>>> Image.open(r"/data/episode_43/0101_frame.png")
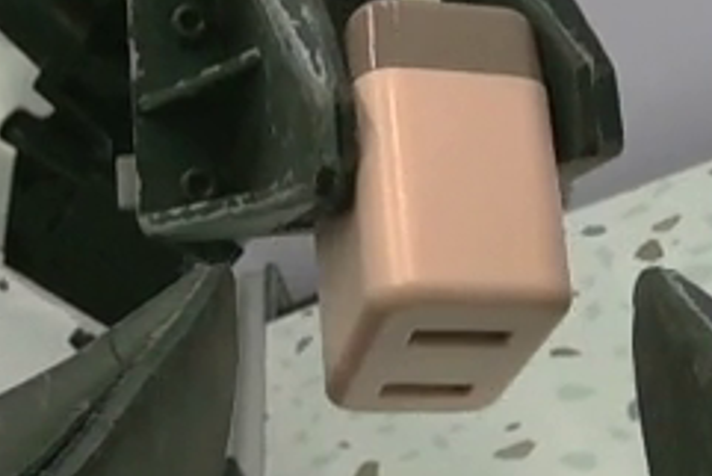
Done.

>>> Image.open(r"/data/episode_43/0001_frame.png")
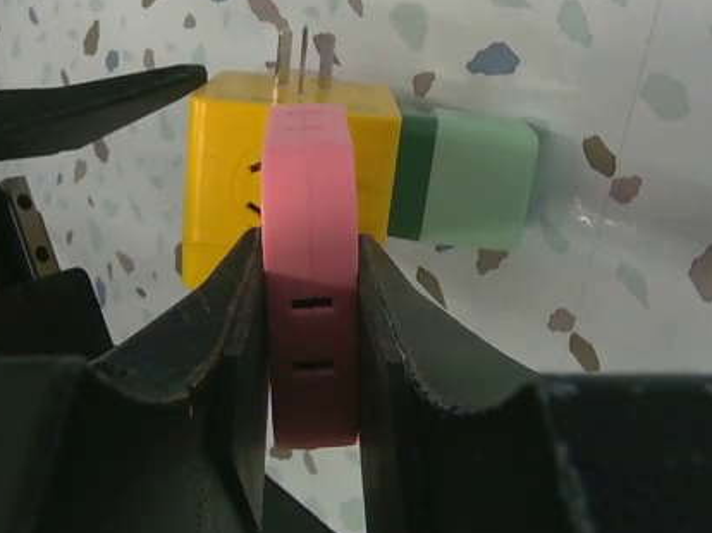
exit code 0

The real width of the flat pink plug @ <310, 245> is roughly 0.016 m.
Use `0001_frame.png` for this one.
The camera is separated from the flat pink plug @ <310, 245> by 0.116 m.
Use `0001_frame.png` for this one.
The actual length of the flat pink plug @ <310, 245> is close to 0.067 m.
